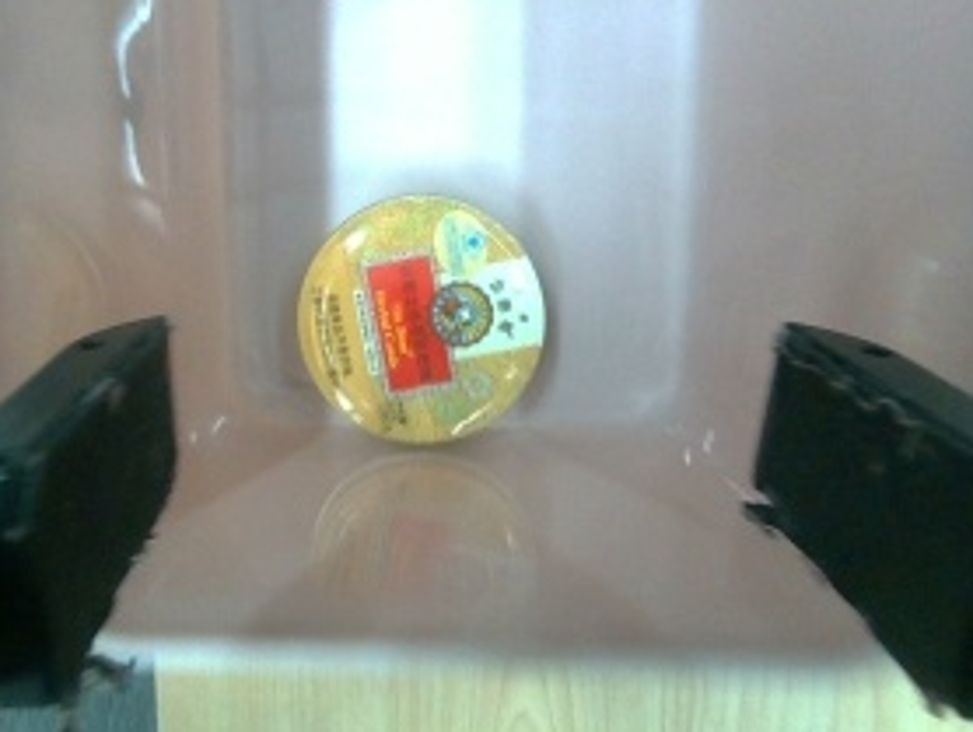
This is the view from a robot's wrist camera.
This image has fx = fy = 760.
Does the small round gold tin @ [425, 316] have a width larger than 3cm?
yes
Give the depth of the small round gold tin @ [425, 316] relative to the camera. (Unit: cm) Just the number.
21.0
